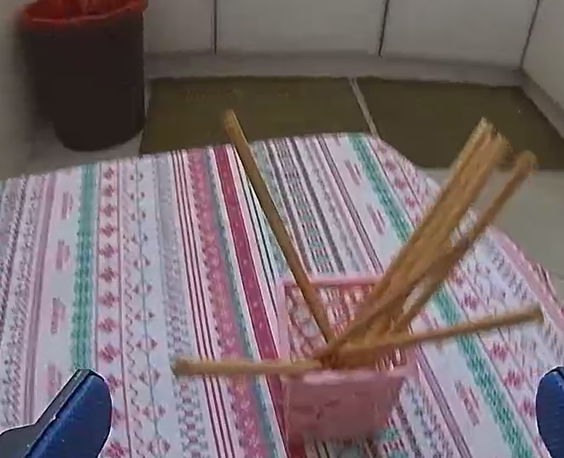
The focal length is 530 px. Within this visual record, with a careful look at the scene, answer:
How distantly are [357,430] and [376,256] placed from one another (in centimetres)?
19.1

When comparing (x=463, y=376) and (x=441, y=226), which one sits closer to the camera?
(x=441, y=226)

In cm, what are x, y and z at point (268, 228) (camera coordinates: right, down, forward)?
(-1.3, -0.1, 50.9)

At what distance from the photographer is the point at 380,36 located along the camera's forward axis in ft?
4.026

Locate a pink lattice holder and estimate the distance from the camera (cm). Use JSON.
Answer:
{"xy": [345, 403], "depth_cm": 30.9}

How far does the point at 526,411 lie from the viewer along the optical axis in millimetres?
365

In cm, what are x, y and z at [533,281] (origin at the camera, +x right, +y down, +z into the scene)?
(24.5, 5.2, 47.1)

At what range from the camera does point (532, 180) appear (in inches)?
41.19

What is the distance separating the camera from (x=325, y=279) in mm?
333

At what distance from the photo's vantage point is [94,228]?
0.502 m

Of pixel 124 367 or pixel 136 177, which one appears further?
pixel 136 177

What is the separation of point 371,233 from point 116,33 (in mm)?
672

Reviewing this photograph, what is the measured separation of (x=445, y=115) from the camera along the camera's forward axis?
1216 mm

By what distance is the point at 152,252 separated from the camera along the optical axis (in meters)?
0.483

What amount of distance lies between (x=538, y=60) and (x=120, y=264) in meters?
1.180

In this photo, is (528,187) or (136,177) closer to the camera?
(136,177)

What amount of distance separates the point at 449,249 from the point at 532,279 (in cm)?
24.9

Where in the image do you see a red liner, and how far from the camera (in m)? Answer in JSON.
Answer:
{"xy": [85, 5], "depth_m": 1.028}

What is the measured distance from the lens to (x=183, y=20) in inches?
45.68
